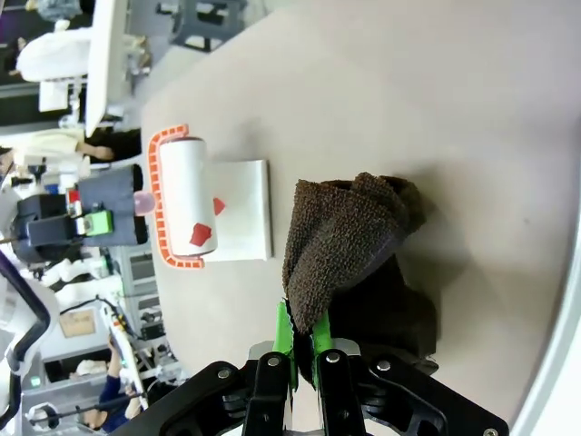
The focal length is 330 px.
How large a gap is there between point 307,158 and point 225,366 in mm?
232

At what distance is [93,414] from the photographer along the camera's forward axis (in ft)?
6.353

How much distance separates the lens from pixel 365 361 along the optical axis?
9.8cm

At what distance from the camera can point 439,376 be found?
21.8 cm

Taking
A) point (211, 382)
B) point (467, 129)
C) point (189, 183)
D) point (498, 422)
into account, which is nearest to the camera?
point (498, 422)

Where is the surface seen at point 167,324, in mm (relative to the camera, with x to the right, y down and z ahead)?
(-295, 241, 737)

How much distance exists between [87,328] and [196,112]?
2.861m

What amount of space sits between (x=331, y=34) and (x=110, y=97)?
1320 millimetres

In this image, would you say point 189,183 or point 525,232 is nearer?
point 525,232

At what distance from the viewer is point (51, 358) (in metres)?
4.342

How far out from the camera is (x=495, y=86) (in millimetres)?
164

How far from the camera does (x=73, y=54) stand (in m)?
2.439

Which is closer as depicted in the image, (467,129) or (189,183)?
(467,129)

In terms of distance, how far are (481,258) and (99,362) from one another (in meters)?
5.975

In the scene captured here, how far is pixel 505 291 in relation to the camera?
176mm

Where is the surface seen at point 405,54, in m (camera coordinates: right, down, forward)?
(0.083, -0.123, 0.208)

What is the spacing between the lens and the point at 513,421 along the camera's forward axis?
0.550 ft

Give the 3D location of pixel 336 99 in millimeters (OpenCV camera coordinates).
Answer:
(39, -105, 264)

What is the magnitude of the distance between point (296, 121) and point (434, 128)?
0.462ft

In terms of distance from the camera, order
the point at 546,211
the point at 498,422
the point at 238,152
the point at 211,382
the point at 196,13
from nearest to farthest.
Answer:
the point at 498,422
the point at 211,382
the point at 546,211
the point at 238,152
the point at 196,13

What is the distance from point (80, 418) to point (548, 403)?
278.0 cm

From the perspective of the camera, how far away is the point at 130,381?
2042 mm
